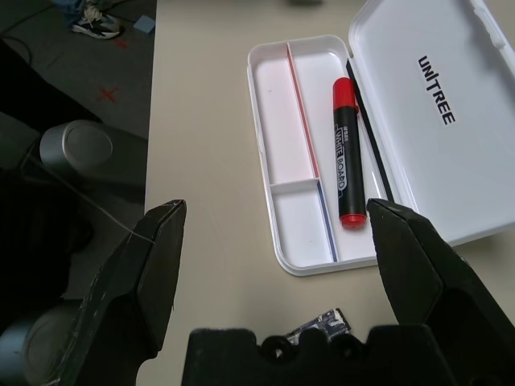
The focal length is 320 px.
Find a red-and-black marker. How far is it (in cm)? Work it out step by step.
Location: (349, 172)
Endpoints: (335, 153), (359, 151)
Apparent size = √((359 - 335)² + (153 - 151)²) = 24 px
Actual size ≈ 1.7 cm
Depth = focal length · actual size / apparent size = 320 · 1.7 / 24 = 22.7 cm
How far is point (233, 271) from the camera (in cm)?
22.5
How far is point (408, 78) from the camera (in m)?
0.22
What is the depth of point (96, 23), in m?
1.36
